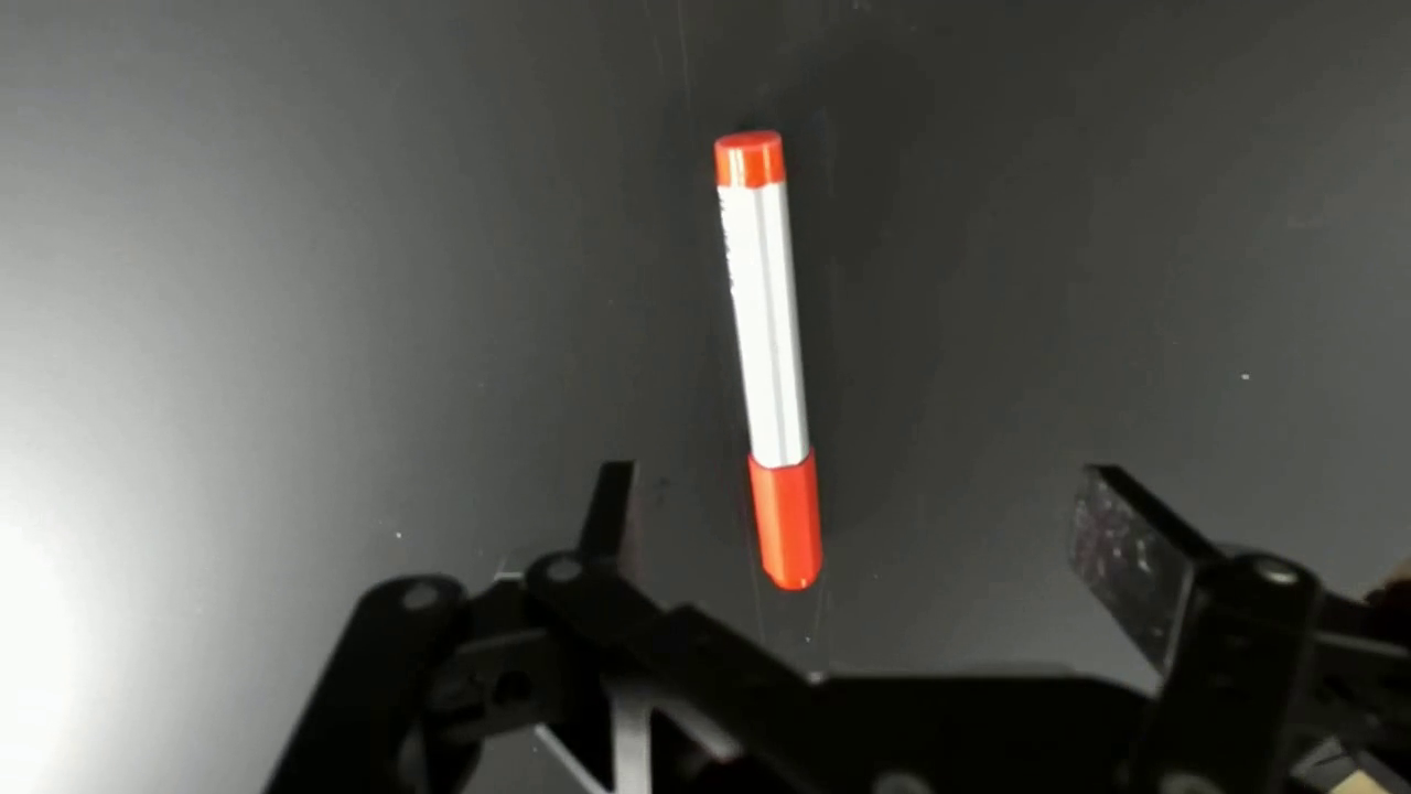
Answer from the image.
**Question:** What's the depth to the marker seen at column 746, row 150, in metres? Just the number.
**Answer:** 0.189

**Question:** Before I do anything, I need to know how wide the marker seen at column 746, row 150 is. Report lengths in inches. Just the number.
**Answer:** 0.6

